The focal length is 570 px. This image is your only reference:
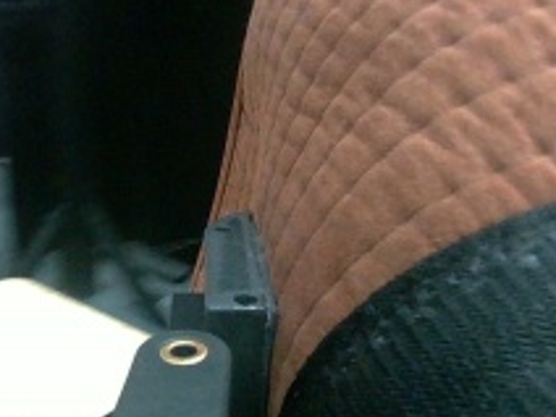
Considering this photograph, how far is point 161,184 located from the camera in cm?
156.2

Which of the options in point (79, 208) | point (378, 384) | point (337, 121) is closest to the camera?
point (378, 384)

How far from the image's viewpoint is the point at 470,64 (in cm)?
7.6

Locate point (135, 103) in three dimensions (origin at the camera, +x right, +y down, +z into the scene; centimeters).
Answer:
(-37.1, -27.1, 146.0)

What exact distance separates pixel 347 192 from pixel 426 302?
0.88 inches

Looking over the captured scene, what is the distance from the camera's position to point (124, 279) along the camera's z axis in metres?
1.50

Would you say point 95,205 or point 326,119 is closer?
point 326,119

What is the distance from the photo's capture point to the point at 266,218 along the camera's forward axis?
0.10 metres

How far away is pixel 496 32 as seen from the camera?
7.7 centimetres

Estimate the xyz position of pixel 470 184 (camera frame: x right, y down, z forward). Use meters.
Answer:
(0.022, -0.003, 0.071)

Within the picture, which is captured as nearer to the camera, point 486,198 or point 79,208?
point 486,198

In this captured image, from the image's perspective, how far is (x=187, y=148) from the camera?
1.50 meters

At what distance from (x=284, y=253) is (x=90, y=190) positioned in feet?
4.77

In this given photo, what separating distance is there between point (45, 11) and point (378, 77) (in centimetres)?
138.5

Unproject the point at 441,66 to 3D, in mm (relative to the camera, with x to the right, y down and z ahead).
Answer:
(21, -18, 77)

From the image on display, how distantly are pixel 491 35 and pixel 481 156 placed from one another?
17mm

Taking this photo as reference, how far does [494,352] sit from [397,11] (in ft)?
0.16

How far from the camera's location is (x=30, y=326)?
19.25 inches

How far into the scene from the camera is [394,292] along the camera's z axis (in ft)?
0.22

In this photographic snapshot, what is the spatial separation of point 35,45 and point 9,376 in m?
1.10

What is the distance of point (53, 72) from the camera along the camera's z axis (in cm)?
133.4

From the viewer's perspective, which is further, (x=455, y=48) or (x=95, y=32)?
(x=95, y=32)

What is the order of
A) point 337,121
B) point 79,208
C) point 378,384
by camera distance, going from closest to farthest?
point 378,384 → point 337,121 → point 79,208
